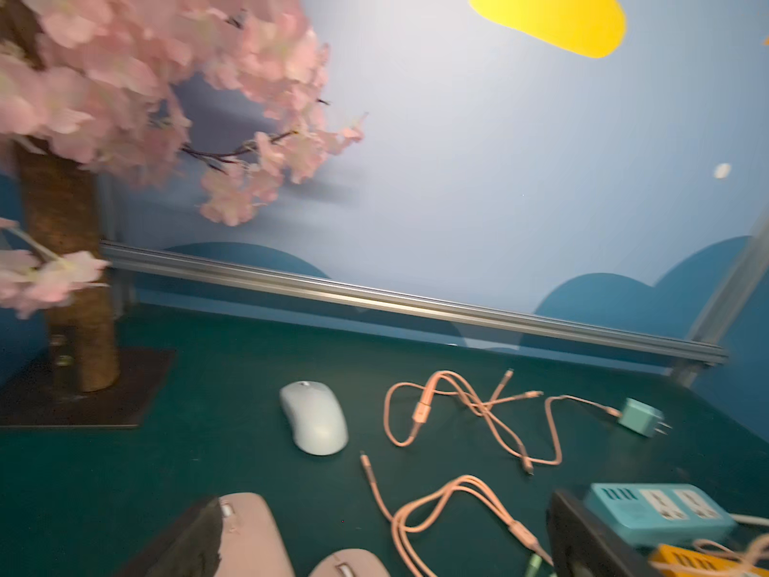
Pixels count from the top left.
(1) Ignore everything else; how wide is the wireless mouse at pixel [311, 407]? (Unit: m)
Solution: 0.055 m
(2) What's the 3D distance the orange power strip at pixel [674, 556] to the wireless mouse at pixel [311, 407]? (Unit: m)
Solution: 0.363 m
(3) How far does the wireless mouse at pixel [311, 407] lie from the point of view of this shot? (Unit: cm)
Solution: 35.5 cm
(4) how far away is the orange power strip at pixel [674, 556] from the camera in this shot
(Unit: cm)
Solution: 28.7 cm
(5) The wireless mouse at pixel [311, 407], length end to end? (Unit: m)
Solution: 0.087 m
